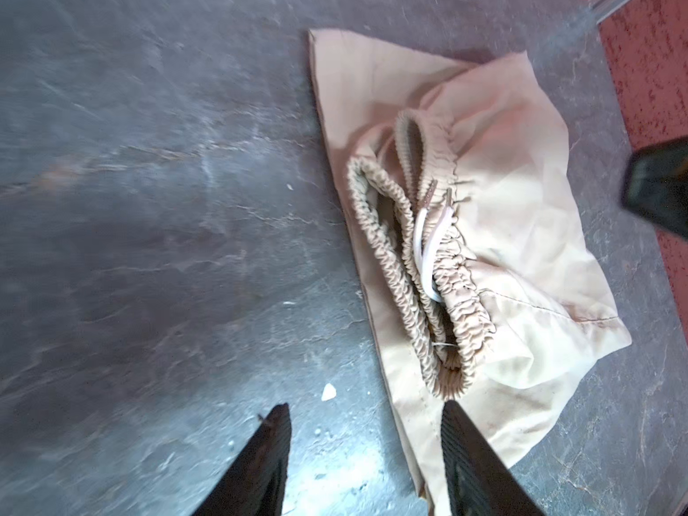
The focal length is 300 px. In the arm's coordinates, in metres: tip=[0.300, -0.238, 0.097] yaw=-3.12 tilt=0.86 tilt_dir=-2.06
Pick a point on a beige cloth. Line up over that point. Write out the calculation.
Beige cloth: pixel (423, 118)
Going straight down, the gripper lands at: (284, 381)
Offset right in the image ≈ 0.054 m
Offset up in the image ≈ 0.136 m
Image right, in the arm's axes = (cos(yaw), sin(yaw)) = (cos(-3.12), sin(-3.12)) = (-1.000, -0.022)
Image up, in the arm's axes = (-sin(yaw), cos(yaw)) = (0.022, -1.000)
Move = offset right · image right + offset up · image up = 0.054 · (-1.000, -0.022) + 0.136 · (0.022, -1.000) = (-0.051, -0.137) m
New position = tip + move = (0.300, -0.238) + (-0.051, -0.137) = (0.249, -0.375) m
Distance to move = √((-0.051)² + (-0.137)²) = 0.146 m
Lined up before moving (within 0.02 m)? 0.146 ≥ 0.02, so no
